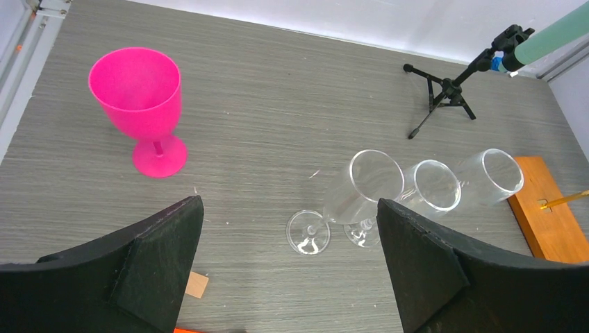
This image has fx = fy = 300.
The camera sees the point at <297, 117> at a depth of 53.4 centimeters.
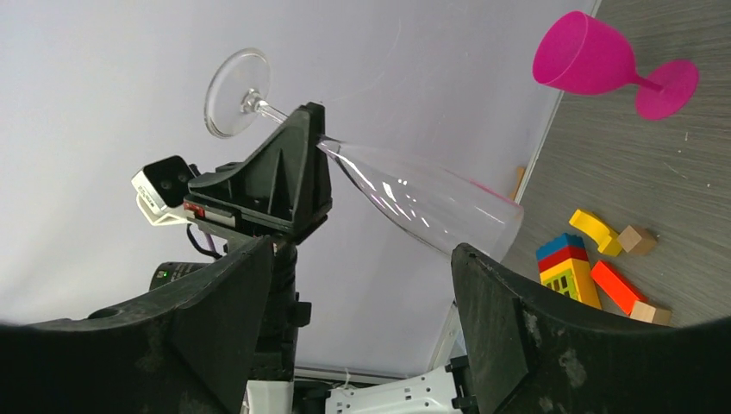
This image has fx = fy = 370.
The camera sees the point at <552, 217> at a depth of 60.7 centimeters.
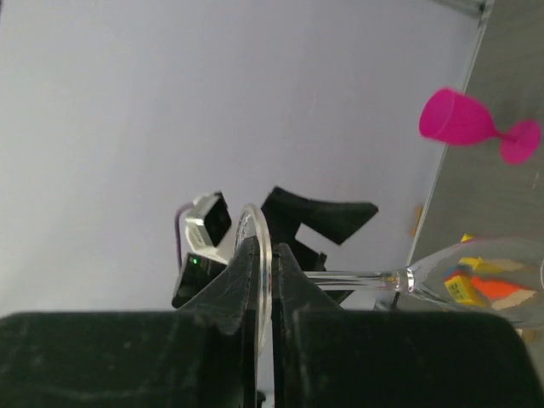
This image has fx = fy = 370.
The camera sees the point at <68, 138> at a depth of 73.8 centimeters.
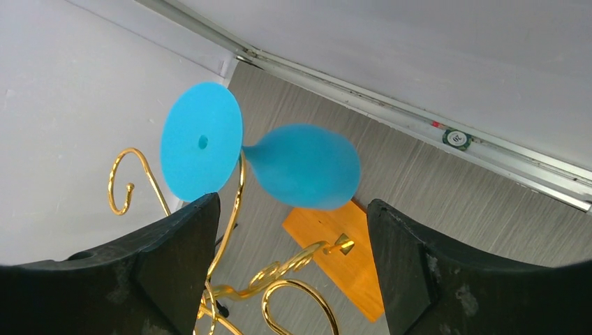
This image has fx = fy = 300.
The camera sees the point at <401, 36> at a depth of 22.3 centimeters.
